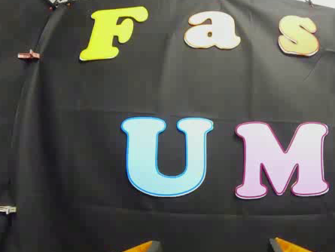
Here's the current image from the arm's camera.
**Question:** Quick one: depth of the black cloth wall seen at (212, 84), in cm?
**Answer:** Maybe 91.0 cm.

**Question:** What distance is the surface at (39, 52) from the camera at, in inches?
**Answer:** Looks like 40.3 in.

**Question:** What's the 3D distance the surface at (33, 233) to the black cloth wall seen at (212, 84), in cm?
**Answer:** They're about 101.5 cm apart.

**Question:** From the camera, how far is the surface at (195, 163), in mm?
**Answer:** 857 mm or so.

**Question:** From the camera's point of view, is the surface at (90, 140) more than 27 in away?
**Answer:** yes

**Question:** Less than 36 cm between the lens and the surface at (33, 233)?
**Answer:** no

